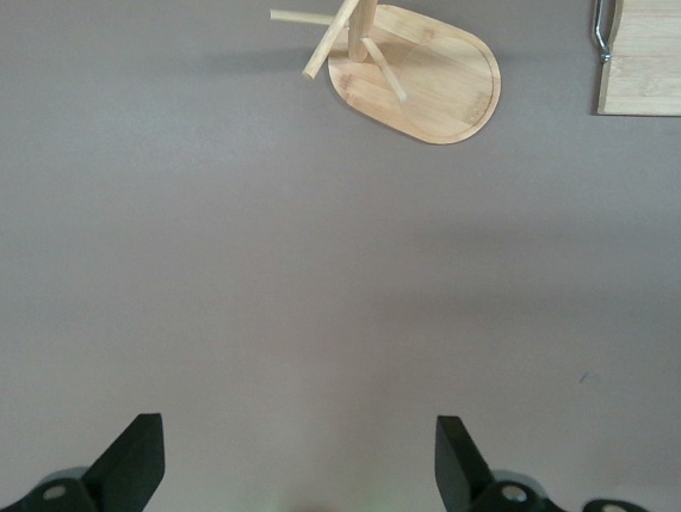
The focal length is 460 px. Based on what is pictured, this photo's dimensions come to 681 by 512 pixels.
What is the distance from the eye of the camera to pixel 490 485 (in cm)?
11.1

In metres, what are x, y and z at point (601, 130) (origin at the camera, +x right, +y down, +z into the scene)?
(0.335, -0.160, 0.602)

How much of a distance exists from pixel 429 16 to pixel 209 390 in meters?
0.59

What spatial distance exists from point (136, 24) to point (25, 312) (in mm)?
426

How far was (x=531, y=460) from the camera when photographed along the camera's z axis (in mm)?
688

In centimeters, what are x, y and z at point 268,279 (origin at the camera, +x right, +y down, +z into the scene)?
(-9.9, 3.3, 63.8)

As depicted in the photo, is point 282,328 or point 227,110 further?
point 282,328

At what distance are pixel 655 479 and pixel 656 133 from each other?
1.658 ft

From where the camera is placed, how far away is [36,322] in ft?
2.13

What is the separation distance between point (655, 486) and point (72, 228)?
3.051ft

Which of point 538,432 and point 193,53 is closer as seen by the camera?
point 193,53

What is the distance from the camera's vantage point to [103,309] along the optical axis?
0.65 m

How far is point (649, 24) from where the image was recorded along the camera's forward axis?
1.853ft

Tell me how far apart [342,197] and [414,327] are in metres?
0.21

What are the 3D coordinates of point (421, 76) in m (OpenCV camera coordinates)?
(0.100, -0.222, 0.581)

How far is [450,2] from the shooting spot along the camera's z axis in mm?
575

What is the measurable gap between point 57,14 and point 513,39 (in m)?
0.57

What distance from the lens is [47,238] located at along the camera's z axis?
2.055ft

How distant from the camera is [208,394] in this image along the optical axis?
26.33 inches

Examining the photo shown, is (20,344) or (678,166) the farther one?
(20,344)

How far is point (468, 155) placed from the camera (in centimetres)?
60.8
